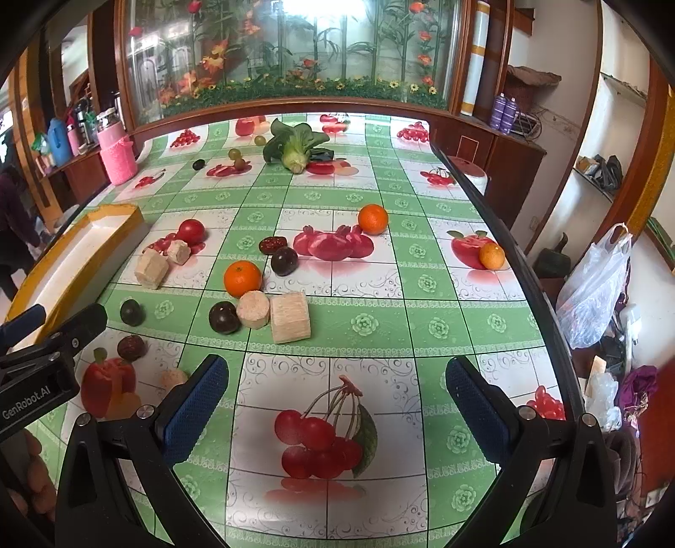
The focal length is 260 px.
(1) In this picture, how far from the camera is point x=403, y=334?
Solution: Its depth is about 21.0 cm.
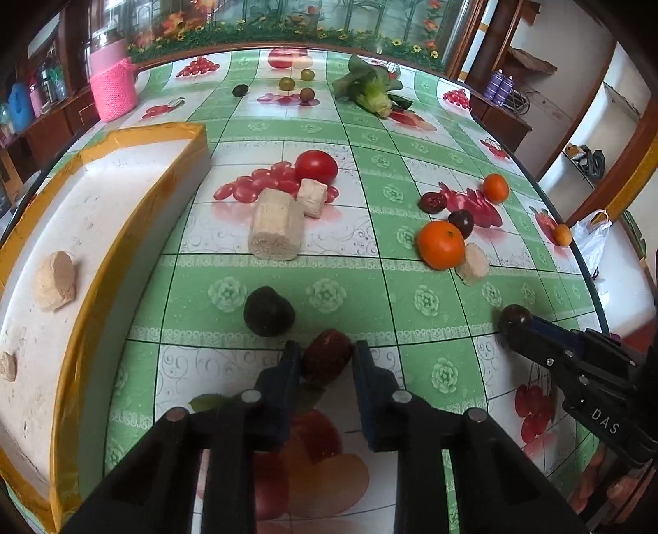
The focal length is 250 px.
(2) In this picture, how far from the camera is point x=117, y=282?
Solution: Its depth is about 9.3 cm.
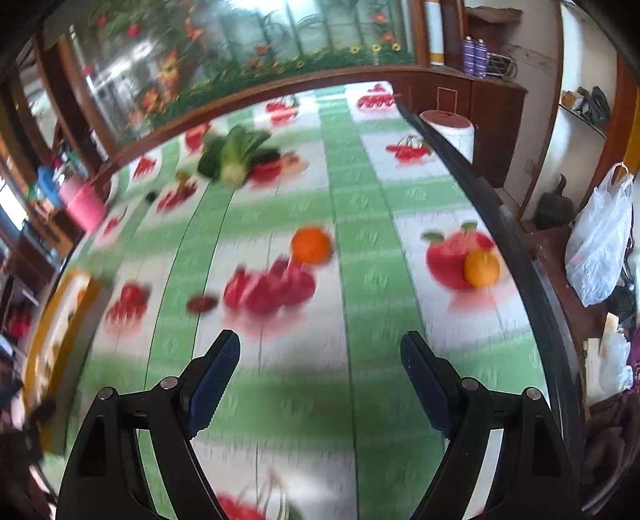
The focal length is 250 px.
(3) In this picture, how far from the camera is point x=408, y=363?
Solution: Its depth is about 9.8 cm.
